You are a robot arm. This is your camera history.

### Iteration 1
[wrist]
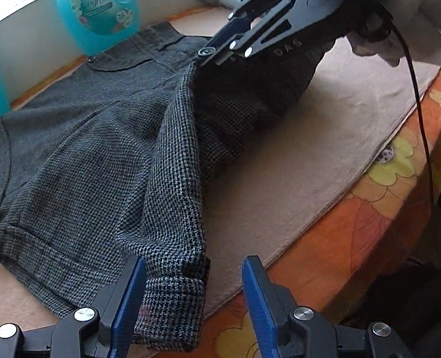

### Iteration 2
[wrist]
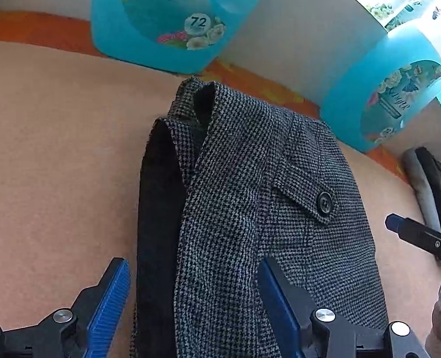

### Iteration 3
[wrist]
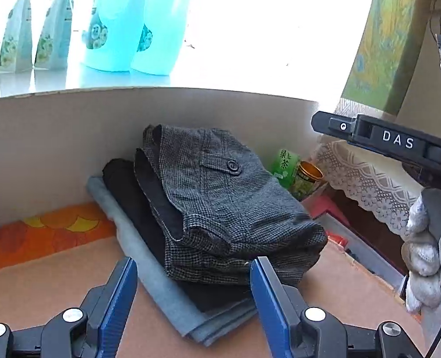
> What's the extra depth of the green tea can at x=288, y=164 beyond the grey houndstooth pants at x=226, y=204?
Roughly 12.7 inches.
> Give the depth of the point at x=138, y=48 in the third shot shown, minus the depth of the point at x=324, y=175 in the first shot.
7.1 inches.
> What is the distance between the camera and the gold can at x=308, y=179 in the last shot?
Roughly 25.0 inches.
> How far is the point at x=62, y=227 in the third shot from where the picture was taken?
Roughly 12.6 inches.
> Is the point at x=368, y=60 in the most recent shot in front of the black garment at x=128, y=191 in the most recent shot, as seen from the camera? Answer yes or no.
No.
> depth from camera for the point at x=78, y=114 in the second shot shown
Roughly 7.1 inches.
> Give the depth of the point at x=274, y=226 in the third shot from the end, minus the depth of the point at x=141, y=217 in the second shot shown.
2.3 inches.
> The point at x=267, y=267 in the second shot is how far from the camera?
Roughly 4.1 inches.
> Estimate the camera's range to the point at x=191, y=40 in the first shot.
Roughly 14.9 inches.
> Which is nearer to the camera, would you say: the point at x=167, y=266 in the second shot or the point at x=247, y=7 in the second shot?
The point at x=167, y=266 in the second shot.
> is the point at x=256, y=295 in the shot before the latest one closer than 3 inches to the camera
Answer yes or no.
No.
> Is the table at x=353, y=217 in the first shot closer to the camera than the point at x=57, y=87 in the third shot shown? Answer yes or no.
Yes.
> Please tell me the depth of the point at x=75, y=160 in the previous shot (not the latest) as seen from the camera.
Roughly 6.3 inches.
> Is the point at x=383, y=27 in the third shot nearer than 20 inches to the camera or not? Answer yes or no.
No.
